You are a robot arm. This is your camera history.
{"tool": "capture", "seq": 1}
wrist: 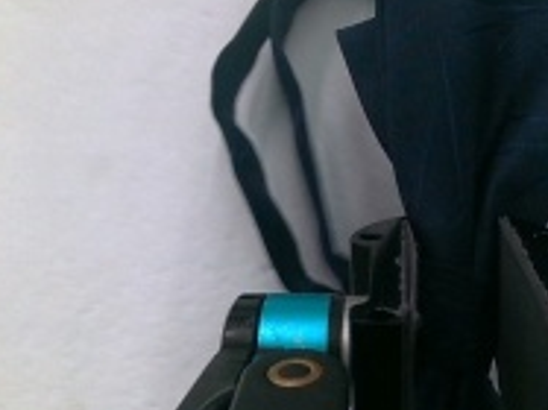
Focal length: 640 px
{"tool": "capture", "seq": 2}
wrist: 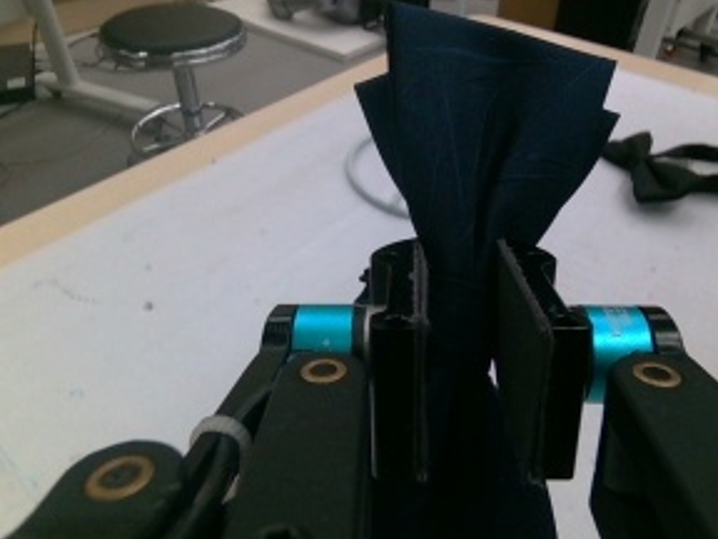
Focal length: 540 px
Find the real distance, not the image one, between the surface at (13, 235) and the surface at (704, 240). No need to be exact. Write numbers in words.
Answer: Forty-seven centimetres.
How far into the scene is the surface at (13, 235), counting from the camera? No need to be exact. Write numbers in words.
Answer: Thirty-nine centimetres.
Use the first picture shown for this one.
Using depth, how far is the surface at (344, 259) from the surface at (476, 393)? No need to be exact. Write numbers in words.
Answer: Four centimetres.
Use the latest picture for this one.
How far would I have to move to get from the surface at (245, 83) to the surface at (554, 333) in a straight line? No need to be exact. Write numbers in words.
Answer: Two hundred thirteen centimetres.
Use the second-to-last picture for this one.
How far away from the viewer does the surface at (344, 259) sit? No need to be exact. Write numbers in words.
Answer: Thirteen centimetres.
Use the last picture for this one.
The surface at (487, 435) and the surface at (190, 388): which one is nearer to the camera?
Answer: The surface at (487, 435).
